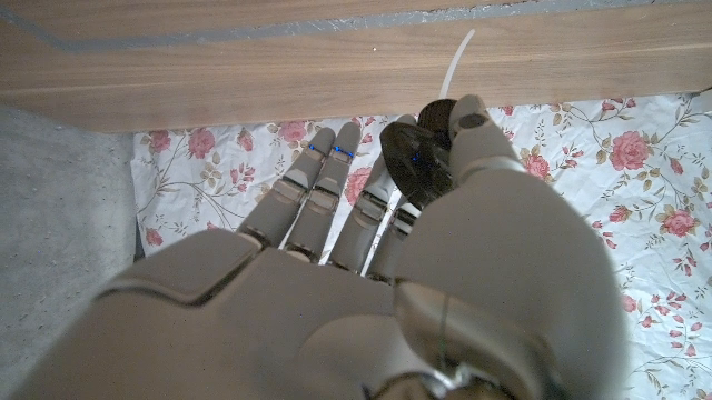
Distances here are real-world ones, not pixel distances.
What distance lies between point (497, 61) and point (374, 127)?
252 mm

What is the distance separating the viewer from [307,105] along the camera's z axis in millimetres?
464

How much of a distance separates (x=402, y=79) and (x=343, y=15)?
161 millimetres

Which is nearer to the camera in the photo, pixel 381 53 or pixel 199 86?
pixel 381 53

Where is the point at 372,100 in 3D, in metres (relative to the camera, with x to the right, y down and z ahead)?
(0.022, -0.189, 0.465)

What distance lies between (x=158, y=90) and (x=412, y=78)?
0.397 meters

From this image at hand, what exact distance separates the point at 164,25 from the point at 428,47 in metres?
0.307

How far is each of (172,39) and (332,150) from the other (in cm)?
28.5

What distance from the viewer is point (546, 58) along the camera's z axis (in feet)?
1.219

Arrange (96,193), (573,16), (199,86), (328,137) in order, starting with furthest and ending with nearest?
(96,193) > (199,86) > (573,16) > (328,137)

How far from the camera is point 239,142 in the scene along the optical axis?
55.1cm

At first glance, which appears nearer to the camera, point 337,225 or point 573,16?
point 573,16

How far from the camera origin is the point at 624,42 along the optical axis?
348 millimetres

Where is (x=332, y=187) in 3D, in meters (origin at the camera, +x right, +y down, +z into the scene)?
(-0.015, -0.011, 0.130)

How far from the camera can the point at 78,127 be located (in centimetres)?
48.8

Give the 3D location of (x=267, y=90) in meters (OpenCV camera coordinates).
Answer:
(-0.151, -0.179, 0.403)

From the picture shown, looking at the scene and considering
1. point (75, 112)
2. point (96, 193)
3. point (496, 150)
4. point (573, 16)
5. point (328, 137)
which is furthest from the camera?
point (96, 193)

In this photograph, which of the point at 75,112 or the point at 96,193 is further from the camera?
the point at 96,193

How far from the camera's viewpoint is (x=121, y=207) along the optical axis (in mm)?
575

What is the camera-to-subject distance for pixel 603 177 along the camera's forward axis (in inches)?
21.44

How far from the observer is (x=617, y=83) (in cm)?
47.3

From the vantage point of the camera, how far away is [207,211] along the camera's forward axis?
548mm

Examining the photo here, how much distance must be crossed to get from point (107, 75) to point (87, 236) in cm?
34.5
